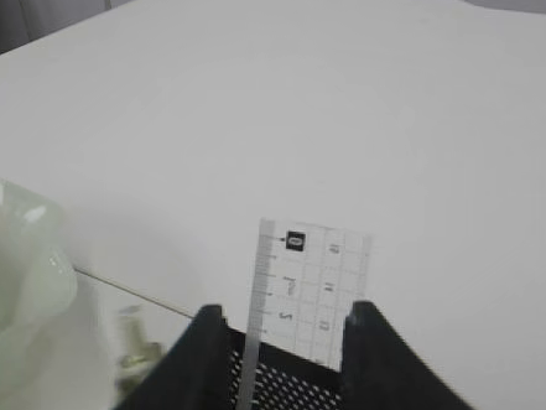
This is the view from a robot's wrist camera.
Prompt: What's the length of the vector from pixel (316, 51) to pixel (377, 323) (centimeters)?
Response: 57.7 cm

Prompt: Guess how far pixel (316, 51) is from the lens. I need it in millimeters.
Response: 651 mm

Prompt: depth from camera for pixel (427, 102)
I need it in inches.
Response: 21.0 in

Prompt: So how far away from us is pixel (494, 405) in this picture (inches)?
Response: 10.8 in

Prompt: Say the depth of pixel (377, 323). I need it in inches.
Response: 4.2 in

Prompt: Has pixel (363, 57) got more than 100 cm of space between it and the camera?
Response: nope

